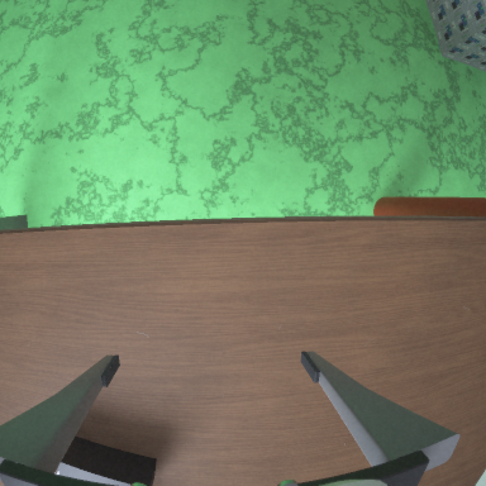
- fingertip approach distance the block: 4.8 centimetres.
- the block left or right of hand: Left.
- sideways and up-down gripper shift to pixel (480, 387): 29.5 centimetres right, then 10.3 centimetres down.
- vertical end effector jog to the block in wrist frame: 14.0 centimetres down.
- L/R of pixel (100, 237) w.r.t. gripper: Left.
